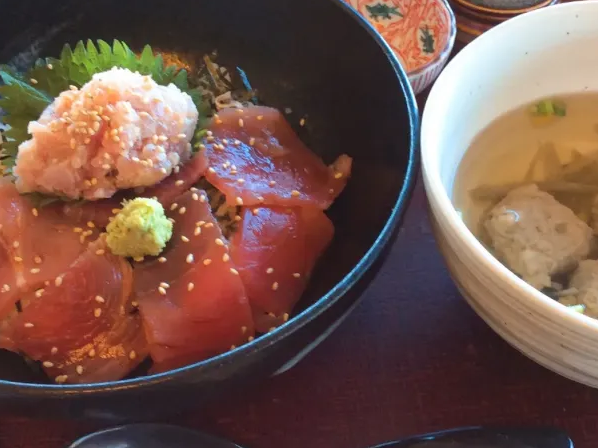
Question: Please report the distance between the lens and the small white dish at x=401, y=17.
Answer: 41.3 cm

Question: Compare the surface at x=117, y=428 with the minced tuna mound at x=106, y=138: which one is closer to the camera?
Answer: The surface at x=117, y=428

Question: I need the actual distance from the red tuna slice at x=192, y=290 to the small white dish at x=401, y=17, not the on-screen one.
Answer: 18.2 cm

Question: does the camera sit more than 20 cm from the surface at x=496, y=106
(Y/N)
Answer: Y

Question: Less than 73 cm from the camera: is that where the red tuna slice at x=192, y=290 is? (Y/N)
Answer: Y

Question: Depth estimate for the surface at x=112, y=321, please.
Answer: 30.5 cm

